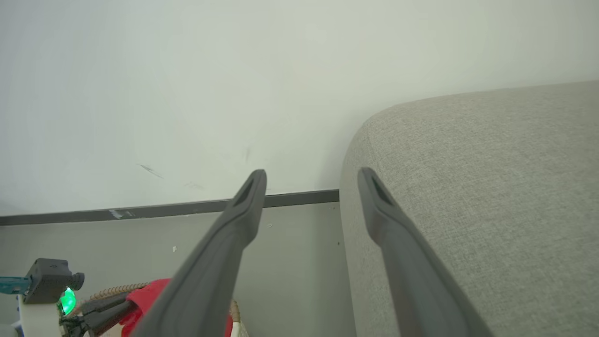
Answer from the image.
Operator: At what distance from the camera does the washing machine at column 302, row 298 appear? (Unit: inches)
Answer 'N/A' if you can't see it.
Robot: N/A
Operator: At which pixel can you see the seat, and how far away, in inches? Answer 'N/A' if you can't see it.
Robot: column 468, row 186, 7.0 inches
